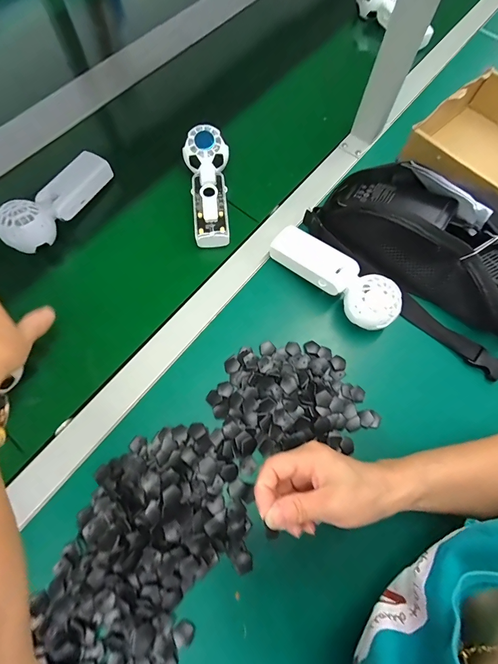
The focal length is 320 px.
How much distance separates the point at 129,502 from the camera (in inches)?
12.12

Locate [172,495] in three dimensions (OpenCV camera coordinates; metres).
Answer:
(-0.075, 0.161, 0.314)

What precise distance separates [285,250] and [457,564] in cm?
33.2

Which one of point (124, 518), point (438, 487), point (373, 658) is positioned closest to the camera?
point (373, 658)

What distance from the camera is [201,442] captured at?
342 mm

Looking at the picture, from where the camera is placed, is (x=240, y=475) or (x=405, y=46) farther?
(x=405, y=46)

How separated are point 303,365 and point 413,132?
1.200 ft

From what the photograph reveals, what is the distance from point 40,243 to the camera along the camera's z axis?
409mm

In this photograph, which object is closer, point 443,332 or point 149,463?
point 149,463

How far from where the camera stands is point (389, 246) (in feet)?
1.289

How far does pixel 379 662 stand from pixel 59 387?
39.3 cm

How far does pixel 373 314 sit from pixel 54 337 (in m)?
0.393

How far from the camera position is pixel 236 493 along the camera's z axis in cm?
33.1

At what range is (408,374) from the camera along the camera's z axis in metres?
0.415

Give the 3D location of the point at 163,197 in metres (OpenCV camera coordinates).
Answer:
(-0.121, -0.191, 0.452)

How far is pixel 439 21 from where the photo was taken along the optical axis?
975mm

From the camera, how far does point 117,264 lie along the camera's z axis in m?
0.455

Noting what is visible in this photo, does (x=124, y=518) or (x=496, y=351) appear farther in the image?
(x=496, y=351)

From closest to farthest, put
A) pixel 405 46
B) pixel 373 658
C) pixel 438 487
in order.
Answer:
pixel 373 658, pixel 438 487, pixel 405 46

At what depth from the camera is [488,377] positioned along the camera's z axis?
14.90 inches

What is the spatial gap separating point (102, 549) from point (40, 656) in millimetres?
87

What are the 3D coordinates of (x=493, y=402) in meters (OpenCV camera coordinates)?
(0.288, 0.083, 0.375)

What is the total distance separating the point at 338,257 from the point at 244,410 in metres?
0.212
